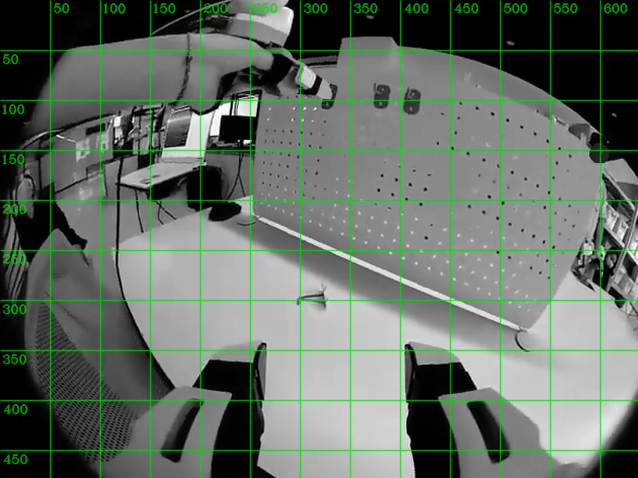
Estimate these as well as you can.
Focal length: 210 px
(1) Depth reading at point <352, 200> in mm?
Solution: 381 millimeters
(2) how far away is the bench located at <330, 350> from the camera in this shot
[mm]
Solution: 237 millimeters
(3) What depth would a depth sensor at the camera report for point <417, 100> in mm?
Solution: 255 millimeters
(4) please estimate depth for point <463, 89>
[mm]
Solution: 205 millimeters
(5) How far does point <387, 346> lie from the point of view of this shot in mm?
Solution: 247 millimeters
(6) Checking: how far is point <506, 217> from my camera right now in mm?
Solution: 233 millimeters
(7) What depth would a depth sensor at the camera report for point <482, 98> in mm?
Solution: 194 millimeters
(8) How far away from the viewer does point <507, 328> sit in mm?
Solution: 261 millimeters
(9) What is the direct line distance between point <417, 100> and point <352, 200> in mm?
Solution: 211 millimeters
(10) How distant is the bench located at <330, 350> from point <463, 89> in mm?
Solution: 416 millimeters
